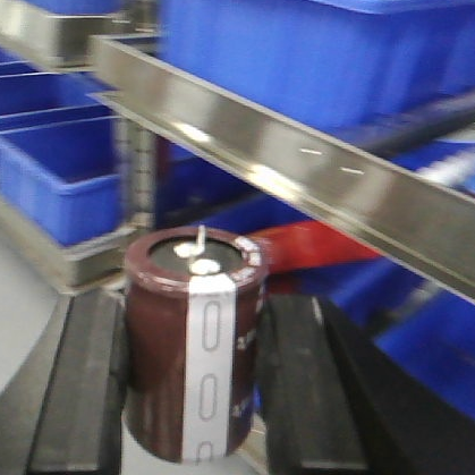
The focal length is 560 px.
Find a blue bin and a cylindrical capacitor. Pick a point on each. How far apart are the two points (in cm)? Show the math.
Blue bin: pixel (70, 209), depth ≈ 125.3 cm
Cylindrical capacitor: pixel (194, 281), depth ≈ 10.8 cm
Offset across the image ≈ 27.2 cm
Depth offset = 125.3 − 10.8 = 114.5 cm
Straight-line distance = √(offset across the image² + depth offset²) = √(27.2² + 114.5²) = 117.7 cm
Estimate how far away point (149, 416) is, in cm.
11.7
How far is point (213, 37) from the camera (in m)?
0.789
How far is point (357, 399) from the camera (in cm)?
8.4
